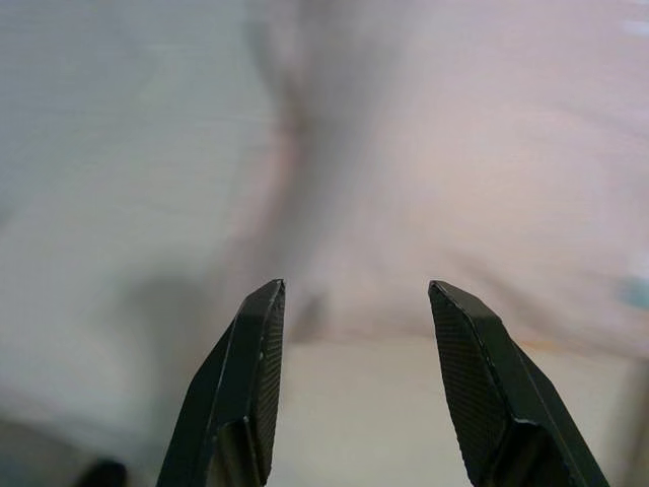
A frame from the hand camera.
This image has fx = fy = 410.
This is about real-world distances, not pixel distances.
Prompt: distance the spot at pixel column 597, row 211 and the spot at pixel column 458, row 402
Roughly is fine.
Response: Straight line: 19 centimetres.

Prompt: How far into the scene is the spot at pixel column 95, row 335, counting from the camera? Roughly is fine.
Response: Its depth is about 33 centimetres.

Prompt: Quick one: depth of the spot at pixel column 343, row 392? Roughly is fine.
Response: It's 30 centimetres away.

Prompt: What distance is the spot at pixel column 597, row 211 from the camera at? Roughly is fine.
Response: The spot at pixel column 597, row 211 sits about 23 centimetres away.

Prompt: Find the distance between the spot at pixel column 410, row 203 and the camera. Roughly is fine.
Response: Roughly 23 centimetres from the viewpoint.

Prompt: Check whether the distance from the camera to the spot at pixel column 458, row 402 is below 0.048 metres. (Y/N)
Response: N

